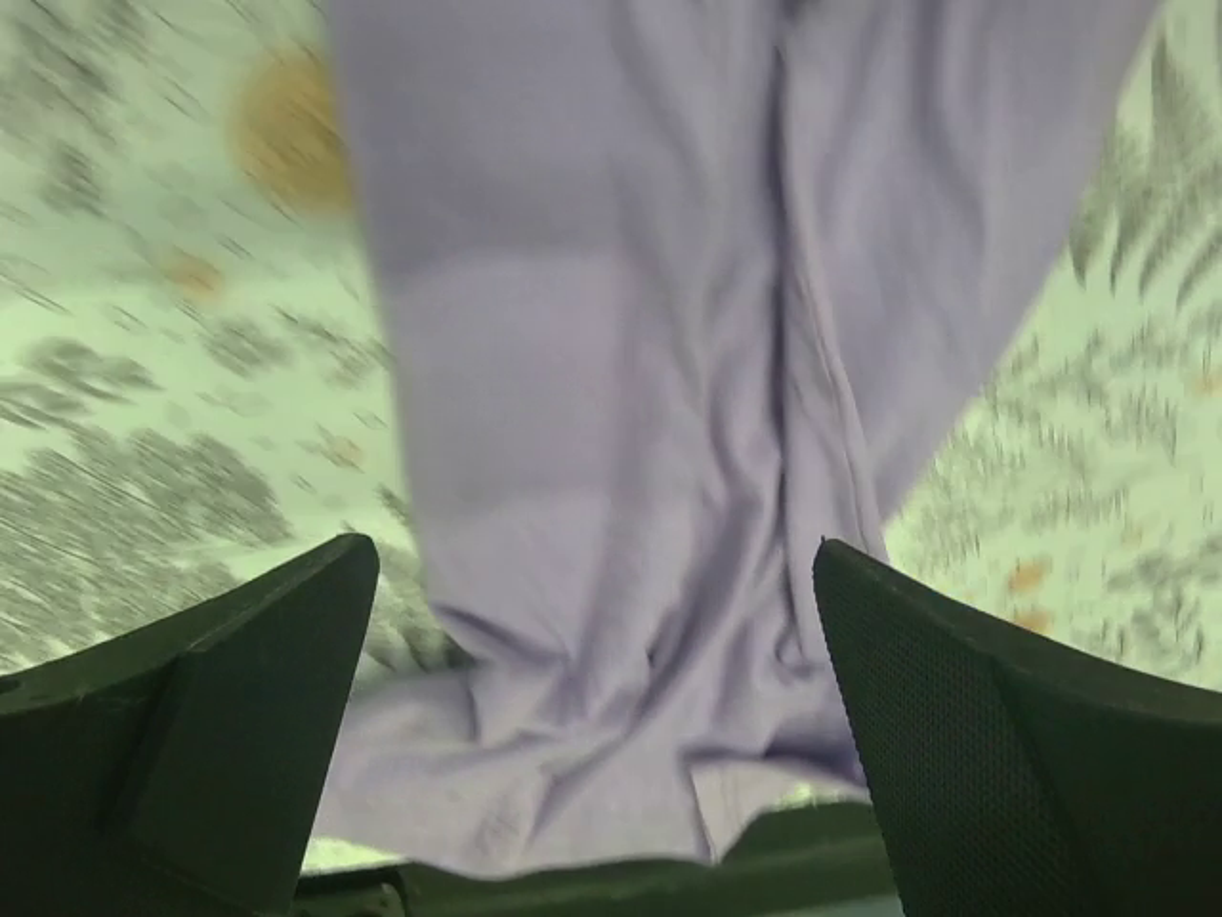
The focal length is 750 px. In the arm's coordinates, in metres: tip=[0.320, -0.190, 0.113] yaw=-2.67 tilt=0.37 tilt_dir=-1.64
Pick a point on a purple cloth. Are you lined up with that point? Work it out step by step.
Purple cloth: pixel (711, 253)
Spot straight below the gripper: (531, 357)
Offset right in the picture ≈ 0.054 m
Offset up in the picture ≈ 0.031 m
Picture right, in the arm's axes = (cos(yaw), sin(yaw)) = (cos(-2.67), sin(-2.67)) = (-0.891, -0.454)
Picture up, in the arm's axes = (-sin(yaw), cos(yaw)) = (0.454, -0.891)
Move = offset right × picture right + offset up × picture up = 0.054 × (-0.891, -0.454) + 0.031 × (0.454, -0.891) = (-0.034, -0.052) m
Goal = tip + move = (0.320, -0.190) + (-0.034, -0.052) = (0.286, -0.242) m
Length of the move = √((-0.034)² + (-0.052)²) = 0.062 m
Lined up (within 0.02 m)? 0.062 ≥ 0.02, so no
